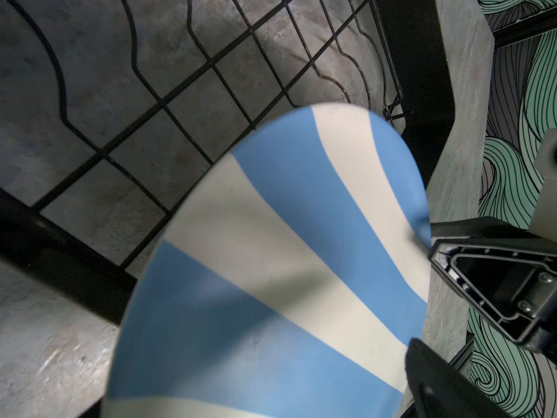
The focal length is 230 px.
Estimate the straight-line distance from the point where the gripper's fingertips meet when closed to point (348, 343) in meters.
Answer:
0.052

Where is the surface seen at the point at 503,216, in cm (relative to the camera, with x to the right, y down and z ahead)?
(56.9, 1.7, 55.2)

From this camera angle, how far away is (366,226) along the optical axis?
124mm

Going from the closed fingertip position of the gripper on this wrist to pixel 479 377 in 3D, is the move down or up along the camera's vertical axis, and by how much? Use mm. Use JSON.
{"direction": "down", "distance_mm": 370}

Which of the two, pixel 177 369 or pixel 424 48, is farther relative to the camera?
pixel 424 48

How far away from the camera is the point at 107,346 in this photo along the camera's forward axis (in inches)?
5.21

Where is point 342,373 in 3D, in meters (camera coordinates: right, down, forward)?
(0.035, 0.085, 0.126)

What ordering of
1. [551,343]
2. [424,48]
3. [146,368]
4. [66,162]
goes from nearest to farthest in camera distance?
[146,368]
[66,162]
[551,343]
[424,48]

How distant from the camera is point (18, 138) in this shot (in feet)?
0.346

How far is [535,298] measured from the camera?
13.9cm

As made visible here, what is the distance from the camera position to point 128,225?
13.0cm

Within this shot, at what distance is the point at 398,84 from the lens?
22.5 centimetres

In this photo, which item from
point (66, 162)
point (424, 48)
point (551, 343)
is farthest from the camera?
point (424, 48)

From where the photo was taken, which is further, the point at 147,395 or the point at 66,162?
the point at 66,162

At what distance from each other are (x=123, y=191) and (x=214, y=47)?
0.090m

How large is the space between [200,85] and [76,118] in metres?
0.060

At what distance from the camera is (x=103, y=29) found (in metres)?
0.114

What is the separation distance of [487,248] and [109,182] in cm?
23.1

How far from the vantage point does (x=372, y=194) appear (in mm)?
122

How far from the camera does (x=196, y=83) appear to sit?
0.447 feet

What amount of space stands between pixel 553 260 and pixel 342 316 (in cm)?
14.0

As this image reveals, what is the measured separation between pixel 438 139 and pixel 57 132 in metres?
0.277

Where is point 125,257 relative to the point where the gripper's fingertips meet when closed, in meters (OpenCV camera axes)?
(-0.088, -0.027, 0.038)

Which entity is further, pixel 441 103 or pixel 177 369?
pixel 441 103

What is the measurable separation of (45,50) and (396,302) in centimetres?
22.1

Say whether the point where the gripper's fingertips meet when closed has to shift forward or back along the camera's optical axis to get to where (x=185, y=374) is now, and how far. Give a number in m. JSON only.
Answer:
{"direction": "back", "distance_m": 0.022}

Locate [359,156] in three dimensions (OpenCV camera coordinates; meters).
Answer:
(0.039, -0.023, 0.109)
